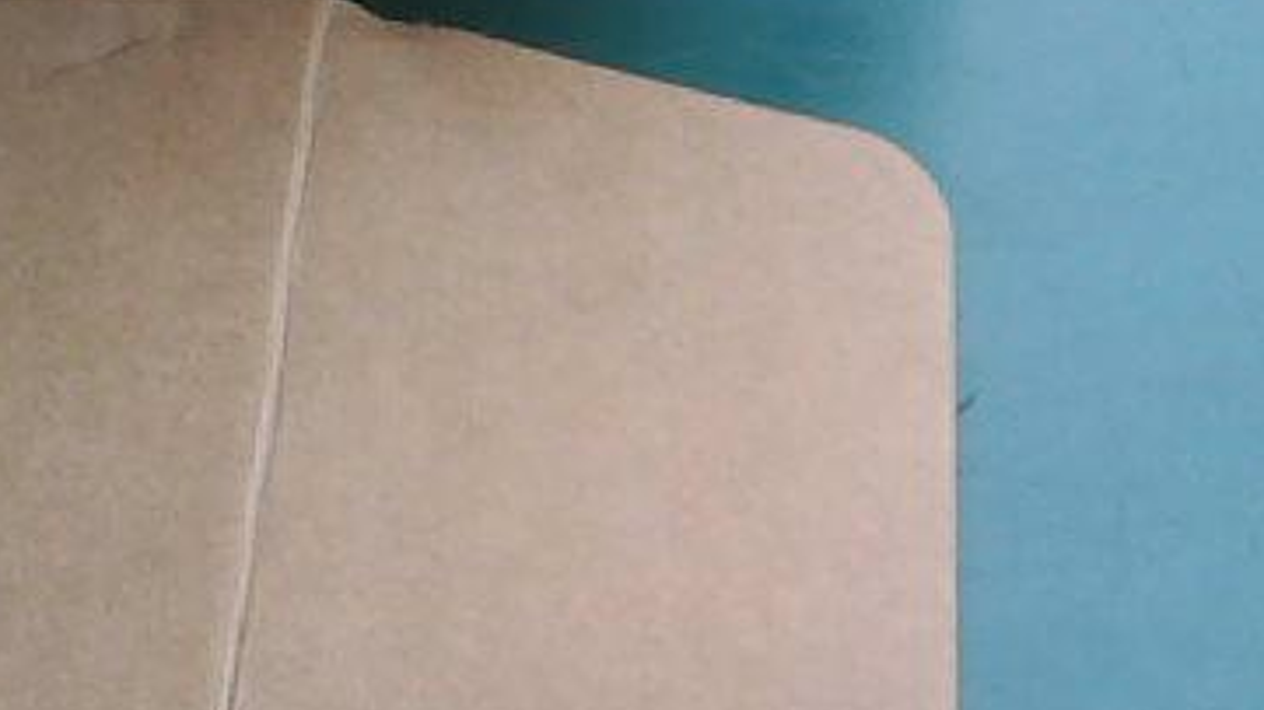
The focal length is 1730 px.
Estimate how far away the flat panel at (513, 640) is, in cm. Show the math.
Physical size ~ 9.9 cm
Endpoints: (253, 606), (951, 698)
Apparent size = sqrt((951 - 253)**2 + (698 - 606)**2) = 704 px
Depth = focal length * physical size / apparent size = 1730 * 9.9 / 704 = 24.3 cm
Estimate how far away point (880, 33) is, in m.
0.282
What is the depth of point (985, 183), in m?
0.269
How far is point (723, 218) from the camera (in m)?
0.267
